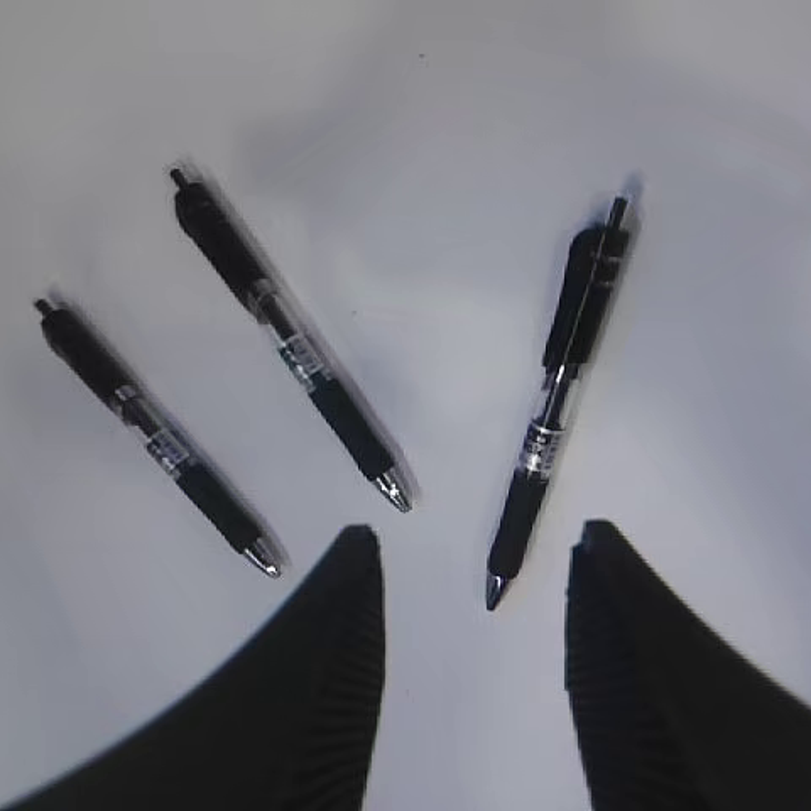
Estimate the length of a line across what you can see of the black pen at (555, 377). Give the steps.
Real span ~ 13.9 cm
Edge pixels: (485, 597), (612, 204)
Apparent span = sqrt((612 - 485)**2 + (597 - 204)**2) = 413 px
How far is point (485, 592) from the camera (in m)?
0.294
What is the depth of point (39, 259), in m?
0.338
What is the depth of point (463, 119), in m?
0.257
